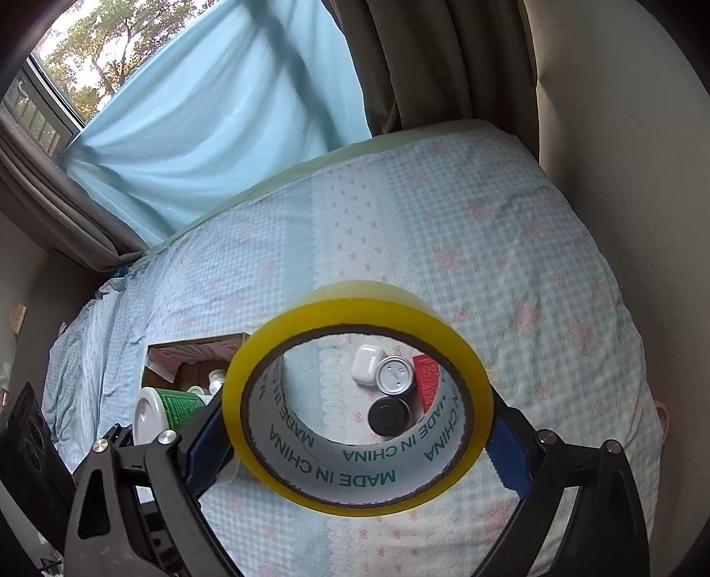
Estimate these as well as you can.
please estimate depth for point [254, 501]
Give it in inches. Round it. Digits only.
14

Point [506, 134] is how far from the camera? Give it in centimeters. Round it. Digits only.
50

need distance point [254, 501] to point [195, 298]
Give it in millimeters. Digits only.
492

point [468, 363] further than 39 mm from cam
Yes.

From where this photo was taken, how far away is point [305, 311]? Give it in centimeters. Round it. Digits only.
7

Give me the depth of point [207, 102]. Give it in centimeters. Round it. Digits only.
62

